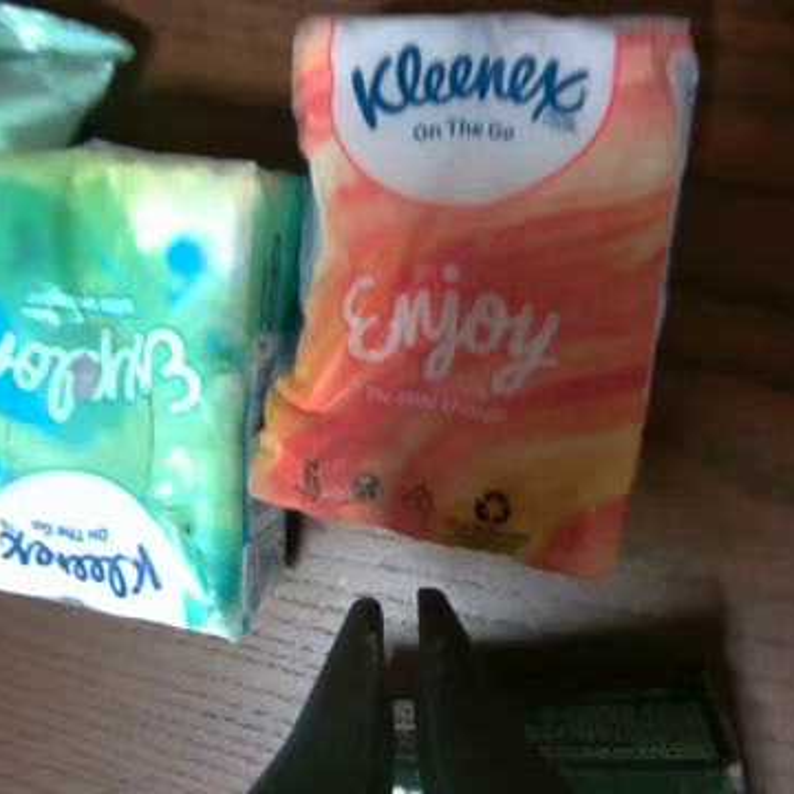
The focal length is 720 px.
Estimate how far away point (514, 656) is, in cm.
12.8
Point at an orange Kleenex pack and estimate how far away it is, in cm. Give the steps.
Location: (495, 124)
Edge pixels: (307, 252), (663, 303)
Apparent span = √((663 - 307)² + (303 - 252)²) = 360 px
True span ≈ 4.9 cm
Distance = focal length × true span / apparent span = 720 × 4.9 / 360 = 9.8 cm
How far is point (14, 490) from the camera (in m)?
0.113
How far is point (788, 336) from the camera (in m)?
0.112
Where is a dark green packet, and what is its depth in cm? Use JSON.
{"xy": [631, 742], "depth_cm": 10.8}
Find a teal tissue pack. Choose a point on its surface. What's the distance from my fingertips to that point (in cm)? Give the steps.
Where the fingertips would meet: at (376, 656), depth ≈ 9.5 cm
Teal tissue pack: at (131, 250), depth ≈ 10.7 cm
Ahead = object depth - fingertip depth = 10.7 - 9.5 = 1.2 cm
Right of the fingertips ≈ -3.7 cm
Down from the fingertips ≈ -5.6 cm
Total distance = √(ahead² + right² + down²) = √(1.2² + (-3.7)² + (-5.6)²) = 6.8 cm
